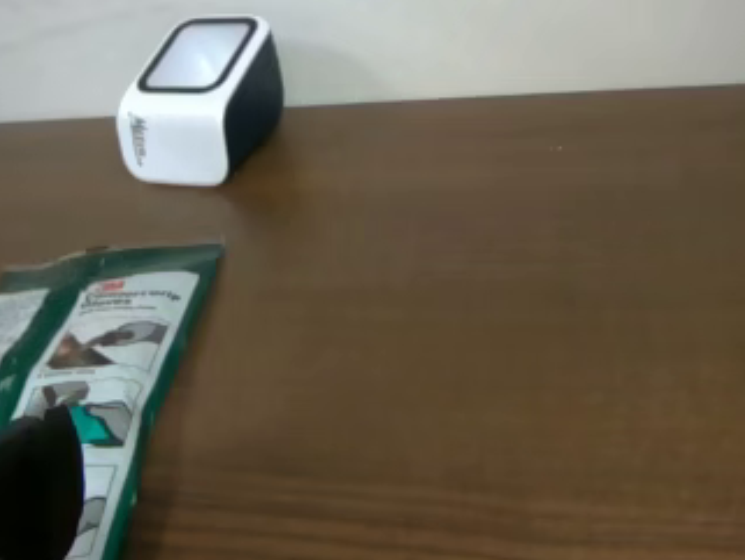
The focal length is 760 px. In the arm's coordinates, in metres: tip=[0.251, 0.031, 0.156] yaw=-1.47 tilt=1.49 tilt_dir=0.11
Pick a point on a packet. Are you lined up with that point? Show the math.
Packet: at (70, 340)
Where the gripper would land if lowered straight down: below the image
Offset right in the image ≈ -0.199 m
Offset up in the image ≈ 0.219 m
Image right, in the arm's axes = (cos(yaw), sin(yaw)) = (cos(-1.47), sin(-1.47)) = (0.101, -0.995)
Image up, in the arm's axes = (-sin(yaw), cos(yaw)) = (0.995, 0.101)
Move = offset right × image right + offset up × image up = -0.199 × (0.101, -0.995) + 0.219 × (0.995, 0.101) = (0.198, 0.220) m
Target = tip + move = (0.251, 0.031) + (0.198, 0.220) = (0.449, 0.251) m
Length of the move = √(0.198² + 0.220²) = 0.296 m
Lined up (within 0.02 m)? 0.296 ≥ 0.02, so no
